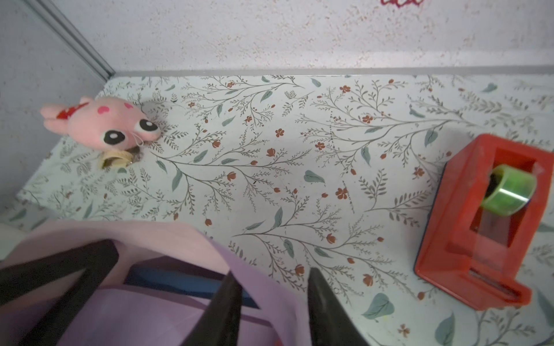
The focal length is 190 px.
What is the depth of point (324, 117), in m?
0.338
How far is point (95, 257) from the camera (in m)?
0.112
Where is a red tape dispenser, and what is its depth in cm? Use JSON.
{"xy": [491, 198], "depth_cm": 17.8}
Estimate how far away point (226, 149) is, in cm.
34.3
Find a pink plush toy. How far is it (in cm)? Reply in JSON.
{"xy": [106, 124], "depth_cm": 31.8}
